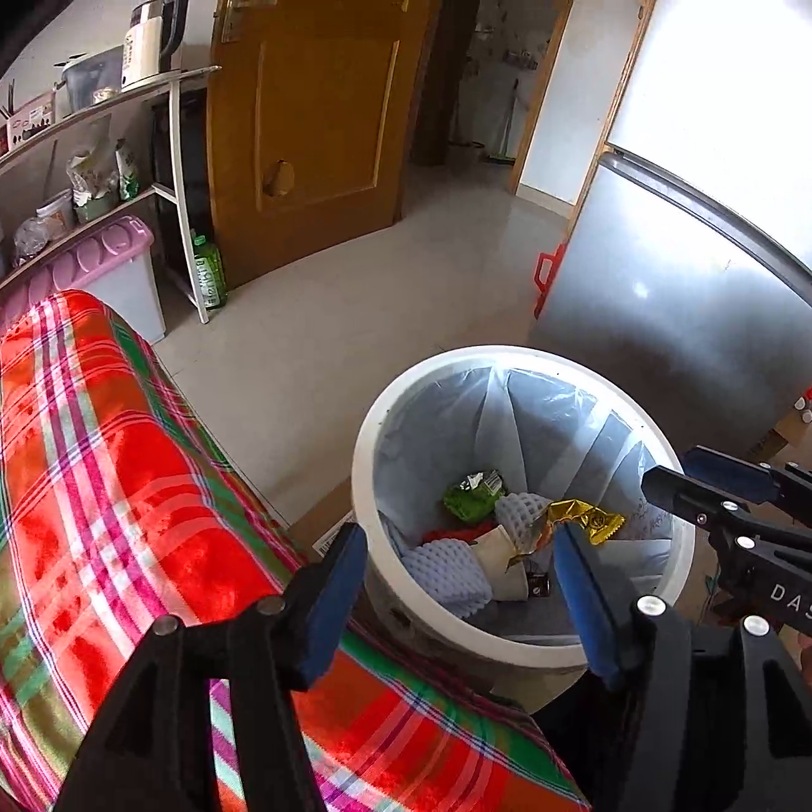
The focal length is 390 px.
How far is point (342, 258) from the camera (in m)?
1.224
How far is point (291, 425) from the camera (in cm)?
78.2
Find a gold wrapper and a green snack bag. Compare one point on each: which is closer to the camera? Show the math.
Gold wrapper: pixel (601, 525), depth ≈ 31.7 cm
Green snack bag: pixel (472, 500), depth ≈ 36.8 cm
Comparison: 31.7 < 36.8
Answer: gold wrapper
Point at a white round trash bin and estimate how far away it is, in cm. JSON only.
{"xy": [531, 415], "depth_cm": 34.8}
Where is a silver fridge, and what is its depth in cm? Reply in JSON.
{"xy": [729, 263], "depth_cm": 41.2}
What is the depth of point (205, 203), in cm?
78.0
